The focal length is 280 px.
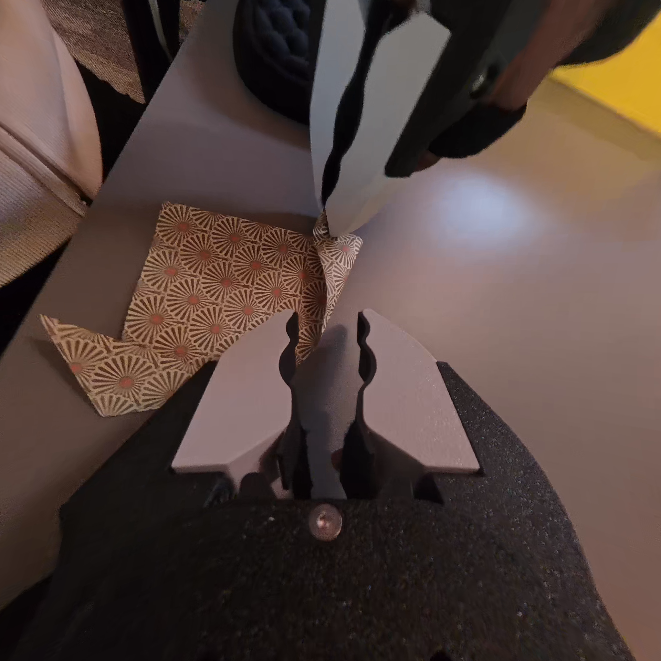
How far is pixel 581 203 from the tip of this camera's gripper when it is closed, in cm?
26.0

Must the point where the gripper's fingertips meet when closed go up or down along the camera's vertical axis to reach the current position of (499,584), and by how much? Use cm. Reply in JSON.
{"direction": "down", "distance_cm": 4.8}

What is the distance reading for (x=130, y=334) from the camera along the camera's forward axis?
125 millimetres

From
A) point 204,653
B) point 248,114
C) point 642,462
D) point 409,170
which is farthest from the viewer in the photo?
point 642,462

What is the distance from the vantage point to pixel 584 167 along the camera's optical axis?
25.2cm

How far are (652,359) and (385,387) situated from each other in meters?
0.279

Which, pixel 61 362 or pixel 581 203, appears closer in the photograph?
pixel 61 362

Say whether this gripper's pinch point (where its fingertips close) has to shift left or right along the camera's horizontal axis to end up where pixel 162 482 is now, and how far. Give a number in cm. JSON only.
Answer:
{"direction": "left", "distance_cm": 3.4}

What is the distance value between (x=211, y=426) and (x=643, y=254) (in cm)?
37.1

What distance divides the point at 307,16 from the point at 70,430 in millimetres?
258

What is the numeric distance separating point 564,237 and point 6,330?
411 millimetres

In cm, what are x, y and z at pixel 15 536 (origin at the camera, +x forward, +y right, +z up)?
(10.2, -11.6, -7.6)

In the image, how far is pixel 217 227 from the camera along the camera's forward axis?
14.8 cm

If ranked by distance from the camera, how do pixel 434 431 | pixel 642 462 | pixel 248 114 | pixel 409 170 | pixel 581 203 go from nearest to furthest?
pixel 434 431
pixel 409 170
pixel 248 114
pixel 642 462
pixel 581 203

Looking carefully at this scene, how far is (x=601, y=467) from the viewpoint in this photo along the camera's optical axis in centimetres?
18.6

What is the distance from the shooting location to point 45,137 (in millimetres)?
154

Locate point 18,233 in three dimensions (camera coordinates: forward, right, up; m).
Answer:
(0.159, -0.179, 0.056)

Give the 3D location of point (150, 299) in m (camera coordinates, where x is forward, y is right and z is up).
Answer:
(0.131, -0.085, 0.015)

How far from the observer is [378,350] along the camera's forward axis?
99 millimetres

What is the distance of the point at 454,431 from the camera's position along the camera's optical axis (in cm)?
7.1

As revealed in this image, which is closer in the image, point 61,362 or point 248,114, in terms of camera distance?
point 61,362

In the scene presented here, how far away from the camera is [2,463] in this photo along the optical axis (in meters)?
0.105

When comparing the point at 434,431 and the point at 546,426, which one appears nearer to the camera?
the point at 434,431

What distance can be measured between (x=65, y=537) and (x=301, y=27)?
27.7 centimetres

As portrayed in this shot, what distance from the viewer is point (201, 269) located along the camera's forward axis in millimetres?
141

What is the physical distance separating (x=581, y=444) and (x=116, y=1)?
1.695 meters

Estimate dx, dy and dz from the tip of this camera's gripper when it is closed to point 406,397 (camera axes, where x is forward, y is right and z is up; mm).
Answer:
(-64, 24, -28)
